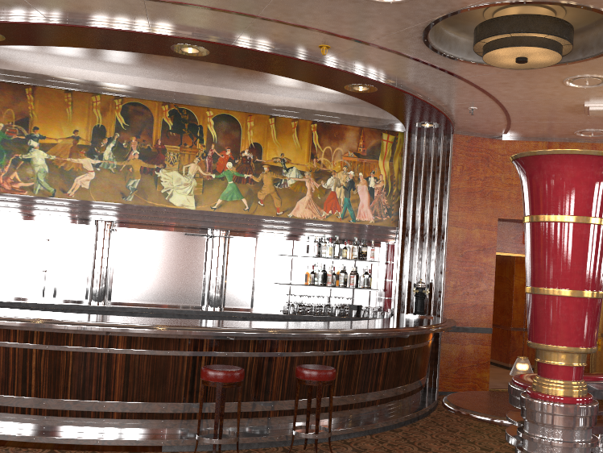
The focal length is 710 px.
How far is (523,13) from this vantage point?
18.8 feet

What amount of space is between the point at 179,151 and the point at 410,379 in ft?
13.2

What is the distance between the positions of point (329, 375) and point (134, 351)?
1.65m

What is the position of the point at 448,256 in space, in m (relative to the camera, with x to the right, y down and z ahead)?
(2.00, 0.41, 9.64)

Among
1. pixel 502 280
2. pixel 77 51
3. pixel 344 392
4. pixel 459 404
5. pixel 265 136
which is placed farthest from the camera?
pixel 502 280

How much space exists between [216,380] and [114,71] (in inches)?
186

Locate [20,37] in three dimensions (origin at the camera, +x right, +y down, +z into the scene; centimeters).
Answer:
(-260, -175, 676)

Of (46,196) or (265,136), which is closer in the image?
(46,196)

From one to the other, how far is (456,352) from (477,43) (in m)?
5.06

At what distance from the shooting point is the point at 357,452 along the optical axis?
6.31 m

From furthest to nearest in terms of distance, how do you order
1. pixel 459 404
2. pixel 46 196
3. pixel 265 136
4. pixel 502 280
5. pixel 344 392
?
pixel 502 280
pixel 265 136
pixel 46 196
pixel 344 392
pixel 459 404

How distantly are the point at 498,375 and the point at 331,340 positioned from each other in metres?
6.05

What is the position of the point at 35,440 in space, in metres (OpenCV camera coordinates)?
(-2.15, 1.73, 5.90)

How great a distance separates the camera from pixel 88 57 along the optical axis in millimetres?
8279

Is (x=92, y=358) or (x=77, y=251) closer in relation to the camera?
(x=92, y=358)

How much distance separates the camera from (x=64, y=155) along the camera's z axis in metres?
8.82

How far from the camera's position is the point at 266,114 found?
935 cm

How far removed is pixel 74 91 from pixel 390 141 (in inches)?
162

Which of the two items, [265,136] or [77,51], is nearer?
[77,51]

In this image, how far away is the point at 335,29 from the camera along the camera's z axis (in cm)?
598

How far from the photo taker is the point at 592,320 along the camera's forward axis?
217 centimetres

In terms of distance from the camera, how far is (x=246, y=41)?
257 inches

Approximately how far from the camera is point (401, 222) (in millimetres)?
9685
